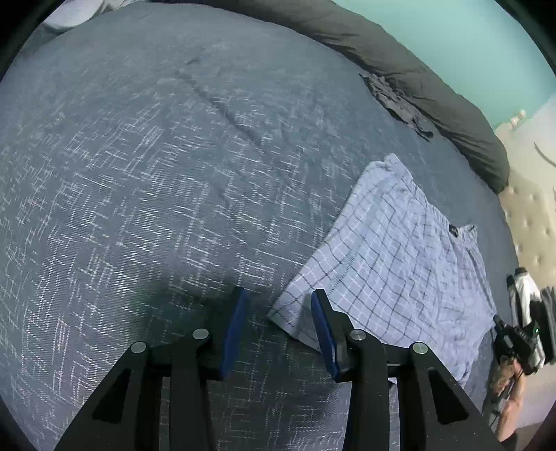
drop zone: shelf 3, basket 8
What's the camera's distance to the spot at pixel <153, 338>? 3.5 inches
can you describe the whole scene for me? a light checked piece of clothing lies on a dark bedspread-like fabric covered in small speckled circles. dark gripper fingers poke up from the bottom edge near the garment. some pale fabric and black and white shapes show along the right side.
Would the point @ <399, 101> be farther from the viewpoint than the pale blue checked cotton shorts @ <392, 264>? yes
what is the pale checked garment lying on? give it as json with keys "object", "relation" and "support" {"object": "pale checked garment", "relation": "on", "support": "dark patterned fabric"}
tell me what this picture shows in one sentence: a pale blue-grey checked garment is spread out on a dark patterned cover, with dark gripper fingers reaching in from the bottom.
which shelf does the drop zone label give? shelf 3
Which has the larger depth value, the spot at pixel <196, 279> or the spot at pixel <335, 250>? the spot at pixel <335, 250>
